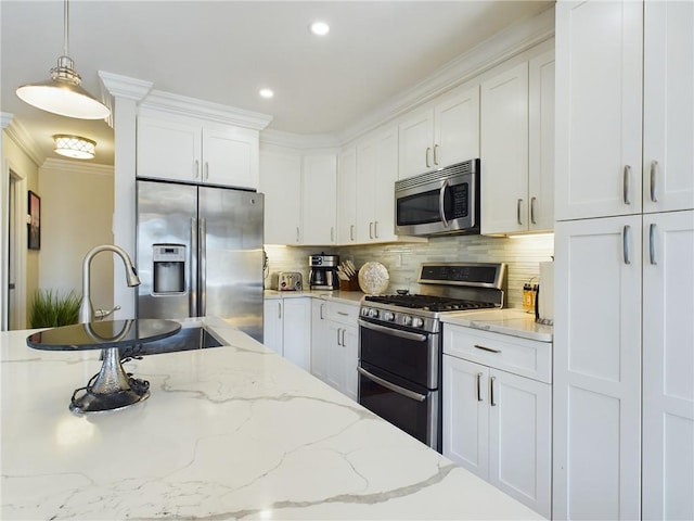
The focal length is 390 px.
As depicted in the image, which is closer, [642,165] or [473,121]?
[642,165]

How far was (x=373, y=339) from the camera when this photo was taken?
2631mm

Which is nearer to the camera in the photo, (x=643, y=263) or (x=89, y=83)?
(x=643, y=263)

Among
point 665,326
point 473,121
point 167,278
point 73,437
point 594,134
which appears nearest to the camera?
point 73,437

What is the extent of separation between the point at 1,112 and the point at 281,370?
12.5 ft

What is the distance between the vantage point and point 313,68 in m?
2.50

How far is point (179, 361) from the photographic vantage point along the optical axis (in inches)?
47.8

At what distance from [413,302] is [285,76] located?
68.7 inches

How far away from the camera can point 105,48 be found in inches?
89.0

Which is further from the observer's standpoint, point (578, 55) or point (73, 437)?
point (578, 55)

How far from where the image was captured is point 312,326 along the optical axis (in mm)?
3590

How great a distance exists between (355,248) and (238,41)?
229 centimetres

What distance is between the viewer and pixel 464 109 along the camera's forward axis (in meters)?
2.44

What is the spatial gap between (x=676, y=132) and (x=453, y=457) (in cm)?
174

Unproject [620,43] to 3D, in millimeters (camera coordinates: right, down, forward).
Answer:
(1007, -796, 1421)

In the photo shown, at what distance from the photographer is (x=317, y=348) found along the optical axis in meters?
3.51

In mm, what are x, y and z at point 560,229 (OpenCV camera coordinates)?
(880, -128, 1596)

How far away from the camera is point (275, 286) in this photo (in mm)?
4074

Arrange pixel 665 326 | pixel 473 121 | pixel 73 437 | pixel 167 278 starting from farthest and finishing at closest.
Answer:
1. pixel 167 278
2. pixel 473 121
3. pixel 665 326
4. pixel 73 437

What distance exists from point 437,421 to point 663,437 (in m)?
1.05

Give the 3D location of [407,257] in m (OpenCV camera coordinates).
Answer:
(0.53, -0.02, 3.38)

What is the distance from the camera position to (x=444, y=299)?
280cm

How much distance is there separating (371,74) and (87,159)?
3.60 m
